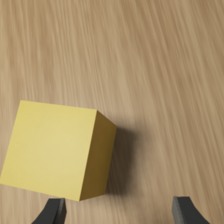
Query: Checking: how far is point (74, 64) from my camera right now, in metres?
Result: It's roughly 0.233 metres from the lens.
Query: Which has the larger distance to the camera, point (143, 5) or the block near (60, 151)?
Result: Point (143, 5) is the farther one.
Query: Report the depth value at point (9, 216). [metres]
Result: About 0.213 metres.
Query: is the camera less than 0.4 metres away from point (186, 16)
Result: Yes.
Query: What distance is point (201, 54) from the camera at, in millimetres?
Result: That's 206 millimetres.
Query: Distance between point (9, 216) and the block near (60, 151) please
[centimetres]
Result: I'd say 9.9 centimetres.
